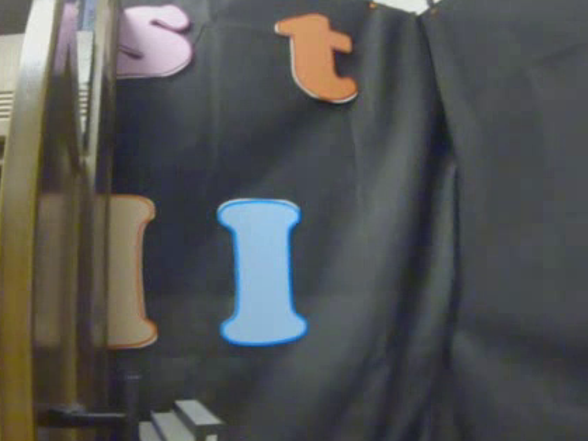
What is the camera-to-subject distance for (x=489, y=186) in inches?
36.66

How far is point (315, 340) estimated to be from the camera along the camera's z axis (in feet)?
2.74

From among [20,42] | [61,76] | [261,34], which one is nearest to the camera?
[61,76]

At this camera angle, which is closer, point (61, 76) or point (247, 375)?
point (61, 76)

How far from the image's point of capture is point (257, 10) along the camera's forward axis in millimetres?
997

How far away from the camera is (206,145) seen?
2.806ft

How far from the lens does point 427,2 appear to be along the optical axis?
120.4cm

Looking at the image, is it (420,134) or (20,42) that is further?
(420,134)

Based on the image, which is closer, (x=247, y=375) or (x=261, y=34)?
(x=247, y=375)

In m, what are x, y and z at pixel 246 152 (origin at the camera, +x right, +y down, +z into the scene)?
(-0.090, -0.153, 0.883)

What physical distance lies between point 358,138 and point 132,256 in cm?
56.3

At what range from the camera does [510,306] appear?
824 millimetres

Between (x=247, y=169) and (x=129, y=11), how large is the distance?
489 millimetres

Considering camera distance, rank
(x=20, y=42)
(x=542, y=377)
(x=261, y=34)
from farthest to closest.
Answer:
(x=261, y=34) → (x=542, y=377) → (x=20, y=42)

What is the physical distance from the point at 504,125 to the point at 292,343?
695mm

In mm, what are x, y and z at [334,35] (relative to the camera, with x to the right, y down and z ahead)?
(129, -518, 1047)

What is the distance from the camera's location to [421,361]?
2.969ft

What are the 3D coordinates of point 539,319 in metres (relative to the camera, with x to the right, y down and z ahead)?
(0.484, 0.188, 0.756)

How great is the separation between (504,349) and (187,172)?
2.430 ft

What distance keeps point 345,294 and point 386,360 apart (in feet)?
0.58

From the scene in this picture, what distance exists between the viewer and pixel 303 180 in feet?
3.01

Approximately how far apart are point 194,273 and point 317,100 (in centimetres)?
50.7

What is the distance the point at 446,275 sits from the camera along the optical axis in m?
0.95
